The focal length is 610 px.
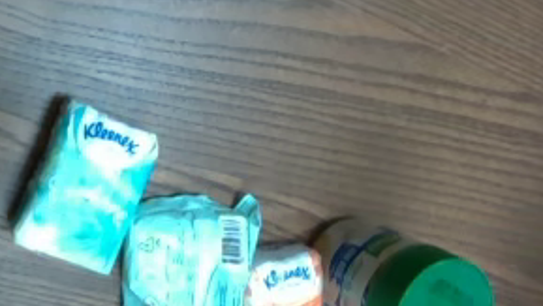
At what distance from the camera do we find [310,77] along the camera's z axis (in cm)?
37.3

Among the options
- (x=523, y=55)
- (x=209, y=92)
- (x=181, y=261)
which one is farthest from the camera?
(x=523, y=55)

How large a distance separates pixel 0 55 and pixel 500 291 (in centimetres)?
38.4

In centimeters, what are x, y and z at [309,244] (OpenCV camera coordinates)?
(2.1, 5.7, 39.1)

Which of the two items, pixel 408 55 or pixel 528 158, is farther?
pixel 528 158

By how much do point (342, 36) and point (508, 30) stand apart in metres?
0.133

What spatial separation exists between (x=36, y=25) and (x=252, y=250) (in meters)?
0.165

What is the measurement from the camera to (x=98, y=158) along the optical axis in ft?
0.937

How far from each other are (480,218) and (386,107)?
4.58 inches

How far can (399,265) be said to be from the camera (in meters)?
0.334

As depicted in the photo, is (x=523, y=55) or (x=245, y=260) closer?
(x=245, y=260)

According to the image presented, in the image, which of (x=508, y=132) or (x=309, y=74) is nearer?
(x=309, y=74)

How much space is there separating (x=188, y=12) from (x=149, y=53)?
0.032m

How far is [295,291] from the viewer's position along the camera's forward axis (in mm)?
354

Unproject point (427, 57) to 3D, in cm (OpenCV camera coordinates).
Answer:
(9.8, -6.2, 41.4)

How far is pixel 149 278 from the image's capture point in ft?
1.040

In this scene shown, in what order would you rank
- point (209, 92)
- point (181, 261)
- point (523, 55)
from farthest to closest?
point (523, 55) > point (209, 92) > point (181, 261)

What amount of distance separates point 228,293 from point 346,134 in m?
0.126

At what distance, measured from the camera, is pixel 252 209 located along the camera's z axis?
351 mm

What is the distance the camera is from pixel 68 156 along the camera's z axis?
10.99 inches

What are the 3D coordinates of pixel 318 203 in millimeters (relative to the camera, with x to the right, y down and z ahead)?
(27, 31, 390)

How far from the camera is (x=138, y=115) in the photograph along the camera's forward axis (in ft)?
1.060

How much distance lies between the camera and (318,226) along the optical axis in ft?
1.287
